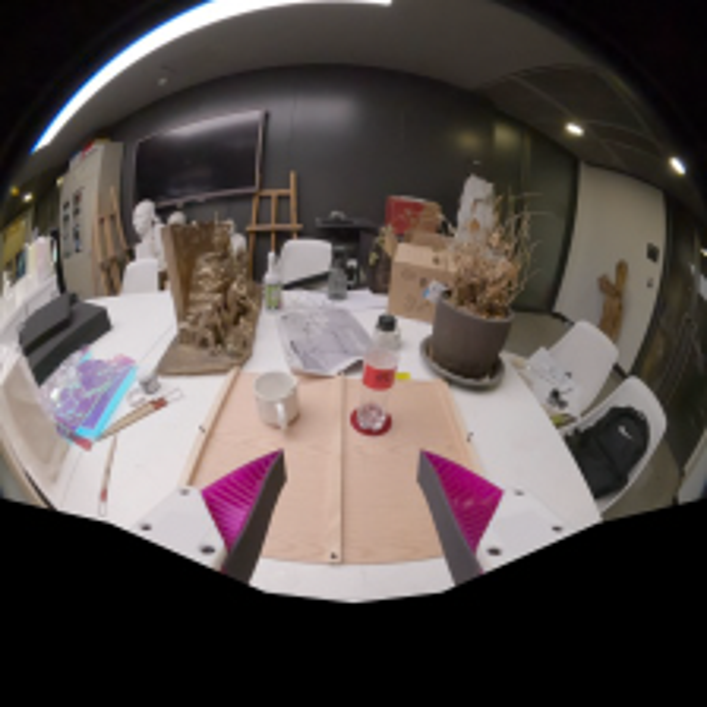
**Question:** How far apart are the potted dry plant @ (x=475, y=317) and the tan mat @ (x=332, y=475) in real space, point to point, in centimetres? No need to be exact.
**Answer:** around 47 cm

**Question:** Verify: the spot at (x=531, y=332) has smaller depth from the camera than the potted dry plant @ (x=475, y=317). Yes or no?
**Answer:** no

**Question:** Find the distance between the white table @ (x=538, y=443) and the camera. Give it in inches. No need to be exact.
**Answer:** around 21 in

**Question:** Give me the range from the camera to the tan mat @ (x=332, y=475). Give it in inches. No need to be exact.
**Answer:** around 17 in

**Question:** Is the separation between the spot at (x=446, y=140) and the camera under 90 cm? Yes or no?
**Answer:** no

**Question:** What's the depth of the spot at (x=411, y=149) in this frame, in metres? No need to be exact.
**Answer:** around 2.02 m

